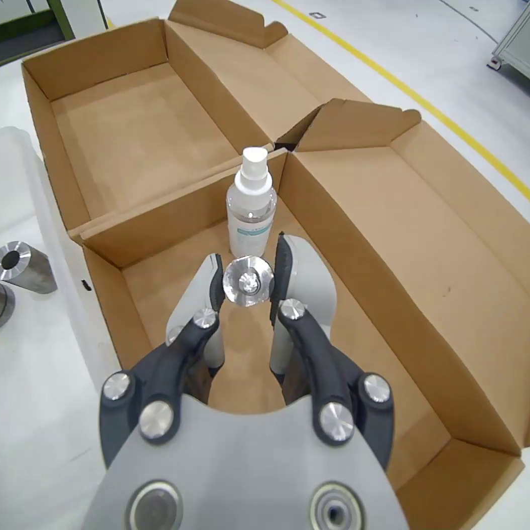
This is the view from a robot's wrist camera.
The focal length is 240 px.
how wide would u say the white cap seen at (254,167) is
0.8 in.
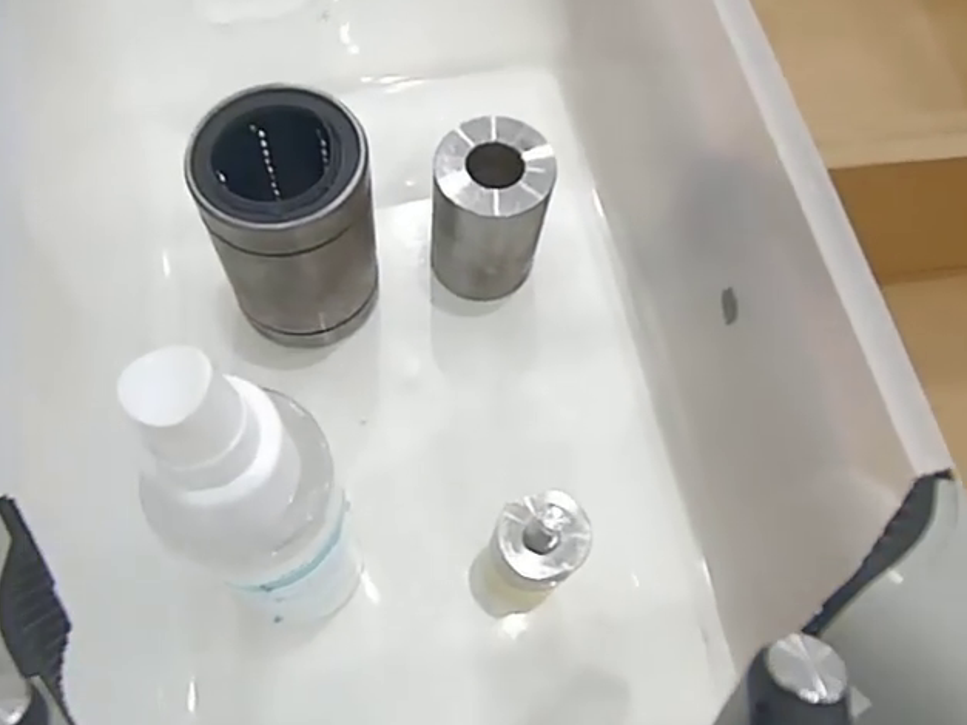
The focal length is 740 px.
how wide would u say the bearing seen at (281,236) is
1.9 in.
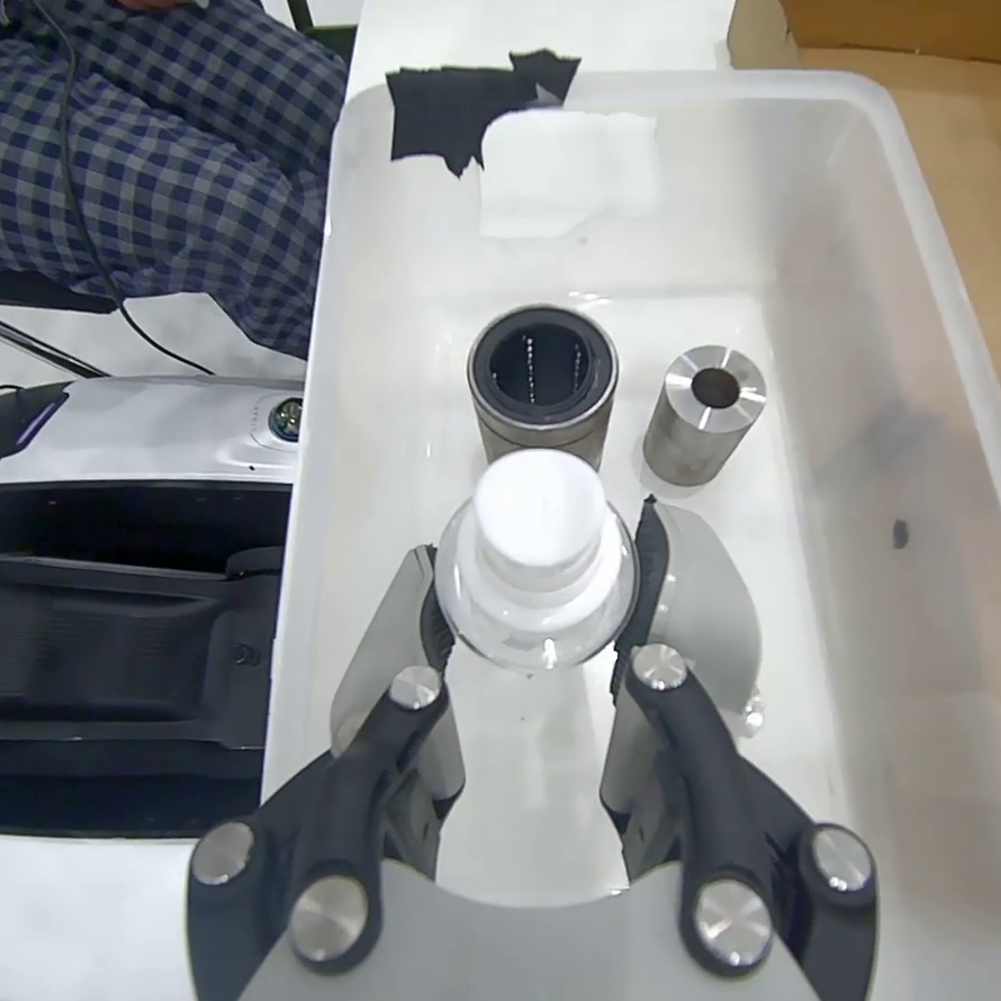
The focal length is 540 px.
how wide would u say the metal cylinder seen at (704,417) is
1.4 in.
